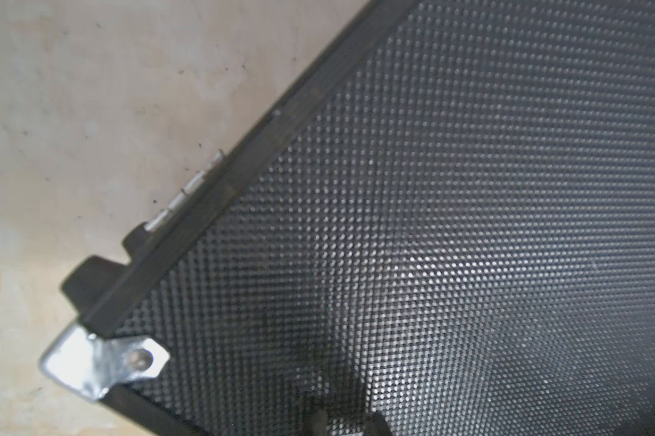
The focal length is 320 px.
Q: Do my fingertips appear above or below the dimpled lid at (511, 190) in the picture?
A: Below
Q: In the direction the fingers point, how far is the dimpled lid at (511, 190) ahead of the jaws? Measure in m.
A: Approximately 0.013 m
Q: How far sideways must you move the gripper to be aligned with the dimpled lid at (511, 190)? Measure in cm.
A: 4.5 cm to the right
